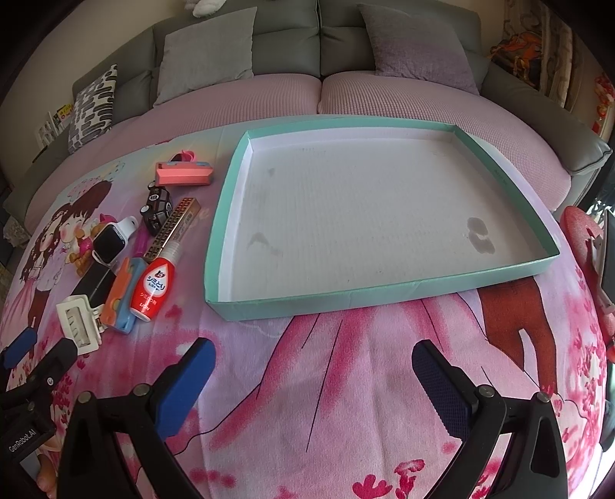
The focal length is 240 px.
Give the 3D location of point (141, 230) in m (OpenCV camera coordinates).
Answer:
(-0.186, -0.044, 0.207)

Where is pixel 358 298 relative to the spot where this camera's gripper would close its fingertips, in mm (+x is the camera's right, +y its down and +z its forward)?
(26, -21, 7)

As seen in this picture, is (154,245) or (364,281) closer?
(364,281)

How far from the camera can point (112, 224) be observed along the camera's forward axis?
0.564ft

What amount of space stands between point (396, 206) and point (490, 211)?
111 millimetres

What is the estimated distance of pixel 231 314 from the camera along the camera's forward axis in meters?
0.145

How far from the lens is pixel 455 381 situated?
2.73 inches

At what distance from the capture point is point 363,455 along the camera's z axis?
105 millimetres

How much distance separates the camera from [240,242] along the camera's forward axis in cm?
19.2

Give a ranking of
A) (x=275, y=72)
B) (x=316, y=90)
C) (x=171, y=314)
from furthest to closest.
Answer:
1. (x=275, y=72)
2. (x=316, y=90)
3. (x=171, y=314)

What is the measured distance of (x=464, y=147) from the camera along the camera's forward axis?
0.238 meters

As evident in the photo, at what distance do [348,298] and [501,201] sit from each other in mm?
222

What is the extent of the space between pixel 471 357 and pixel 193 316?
202 millimetres

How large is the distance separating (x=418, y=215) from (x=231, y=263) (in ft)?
0.541

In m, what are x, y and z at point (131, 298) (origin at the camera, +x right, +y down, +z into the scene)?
(-0.147, 0.023, 0.151)

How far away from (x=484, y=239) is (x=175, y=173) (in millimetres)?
319

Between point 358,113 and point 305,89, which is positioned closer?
point 358,113

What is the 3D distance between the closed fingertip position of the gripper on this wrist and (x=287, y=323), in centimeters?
3.2

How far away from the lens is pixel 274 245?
0.187 m

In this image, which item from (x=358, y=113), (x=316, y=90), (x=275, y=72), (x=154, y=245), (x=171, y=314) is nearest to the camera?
(x=171, y=314)

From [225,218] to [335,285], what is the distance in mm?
105

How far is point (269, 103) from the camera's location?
1.360ft

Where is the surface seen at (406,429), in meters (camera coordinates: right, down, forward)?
(0.057, 0.095, 0.110)

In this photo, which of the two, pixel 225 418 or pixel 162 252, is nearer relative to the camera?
pixel 225 418

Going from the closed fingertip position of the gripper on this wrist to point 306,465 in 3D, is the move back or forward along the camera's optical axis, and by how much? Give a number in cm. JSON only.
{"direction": "back", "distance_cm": 2.6}

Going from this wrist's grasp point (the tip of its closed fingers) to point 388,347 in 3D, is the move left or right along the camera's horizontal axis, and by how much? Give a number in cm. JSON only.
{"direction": "right", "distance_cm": 4.7}

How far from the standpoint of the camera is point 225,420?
120mm
